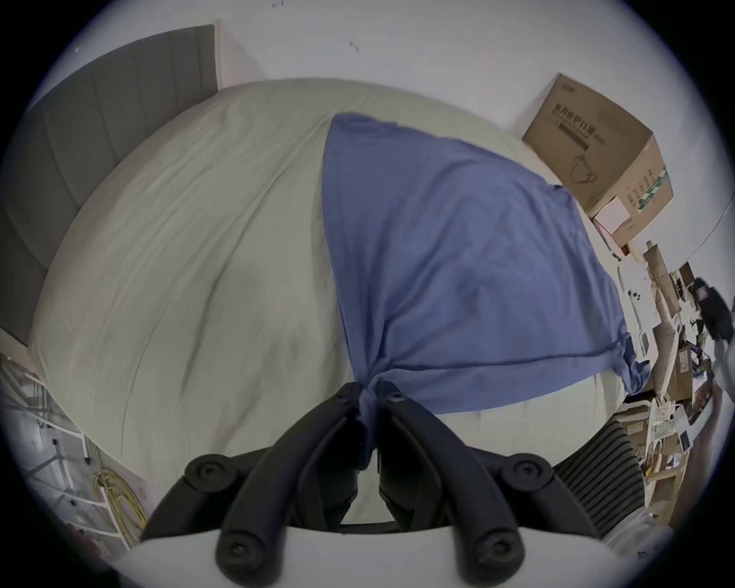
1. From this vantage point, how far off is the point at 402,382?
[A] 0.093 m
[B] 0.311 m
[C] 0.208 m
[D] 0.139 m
D
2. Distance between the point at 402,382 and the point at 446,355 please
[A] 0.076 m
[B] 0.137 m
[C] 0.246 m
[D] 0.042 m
D
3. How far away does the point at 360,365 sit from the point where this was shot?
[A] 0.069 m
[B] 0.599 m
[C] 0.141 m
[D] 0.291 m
C
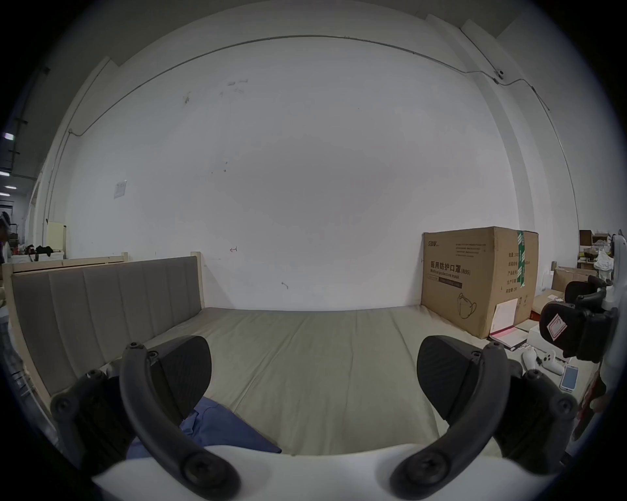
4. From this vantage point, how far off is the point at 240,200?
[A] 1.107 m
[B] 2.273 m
A
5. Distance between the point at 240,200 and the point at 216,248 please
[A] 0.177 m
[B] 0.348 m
B
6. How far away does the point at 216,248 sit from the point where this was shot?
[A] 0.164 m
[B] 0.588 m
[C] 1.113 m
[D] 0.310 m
C
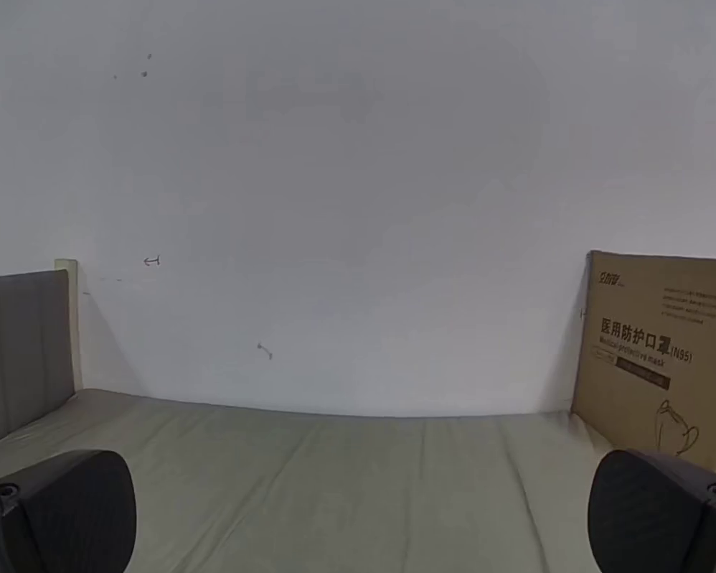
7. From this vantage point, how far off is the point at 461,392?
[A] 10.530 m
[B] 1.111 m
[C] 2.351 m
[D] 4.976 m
B
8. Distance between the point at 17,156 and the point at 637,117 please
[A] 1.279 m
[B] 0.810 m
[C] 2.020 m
C
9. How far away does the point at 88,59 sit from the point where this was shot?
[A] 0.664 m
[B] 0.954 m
B
